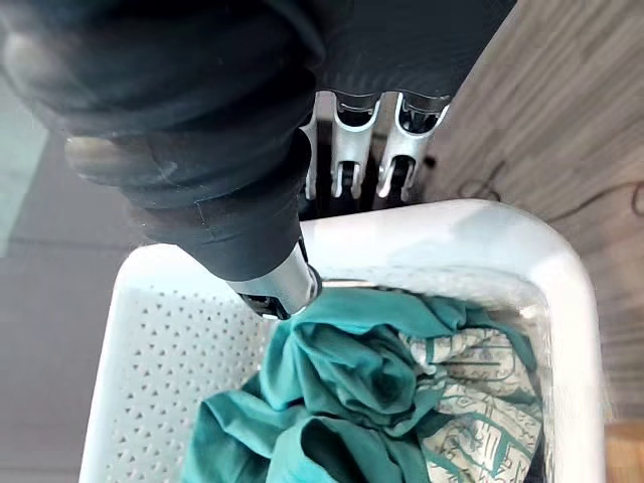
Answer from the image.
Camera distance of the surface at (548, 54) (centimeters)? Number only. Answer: 87.8
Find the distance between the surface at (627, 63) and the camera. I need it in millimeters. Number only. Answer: 657
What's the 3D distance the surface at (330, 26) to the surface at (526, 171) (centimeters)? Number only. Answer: 111.6
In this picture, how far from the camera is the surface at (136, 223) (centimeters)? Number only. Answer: 6.3
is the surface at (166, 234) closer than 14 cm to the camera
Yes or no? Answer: yes
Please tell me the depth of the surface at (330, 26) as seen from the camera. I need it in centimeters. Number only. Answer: 5.6
